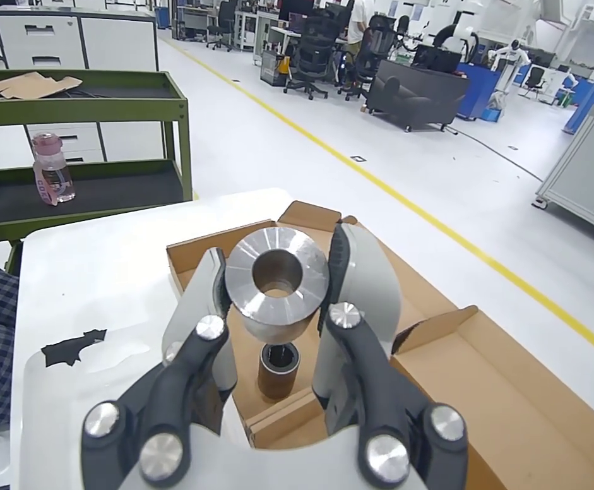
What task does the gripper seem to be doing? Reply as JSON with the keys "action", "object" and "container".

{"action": "picking or placing", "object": "hollow metal cylinder", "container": "cardboard box"}

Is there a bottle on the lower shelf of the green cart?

Yes, a pinkish bottle.

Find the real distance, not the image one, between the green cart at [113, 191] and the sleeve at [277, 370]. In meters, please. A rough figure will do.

1.0 meters

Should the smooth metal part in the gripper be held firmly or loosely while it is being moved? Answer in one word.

Firmly

